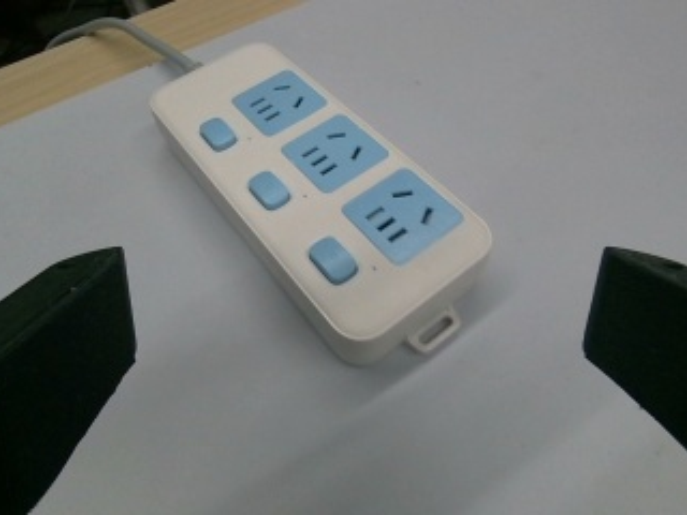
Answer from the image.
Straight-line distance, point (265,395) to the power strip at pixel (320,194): 0.080 metres.
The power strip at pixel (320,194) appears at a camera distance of 0.183 metres.
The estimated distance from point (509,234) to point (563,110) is 0.085 metres.
